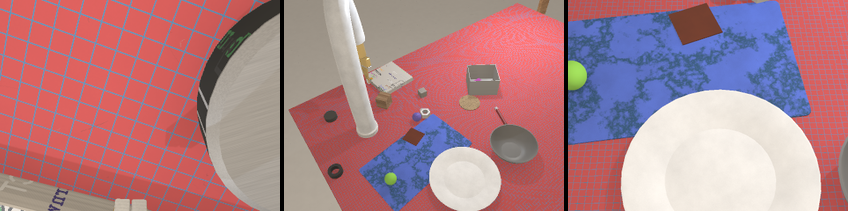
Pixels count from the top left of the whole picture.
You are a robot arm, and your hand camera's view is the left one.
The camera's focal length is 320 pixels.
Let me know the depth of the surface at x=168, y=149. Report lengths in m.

0.154 m

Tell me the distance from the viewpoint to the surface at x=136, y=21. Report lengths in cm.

13.5 cm

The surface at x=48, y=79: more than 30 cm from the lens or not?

no

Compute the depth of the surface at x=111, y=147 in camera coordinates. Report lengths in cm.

15.5 cm

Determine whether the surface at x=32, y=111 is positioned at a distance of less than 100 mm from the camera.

no

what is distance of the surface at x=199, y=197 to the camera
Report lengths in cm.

16.2 cm

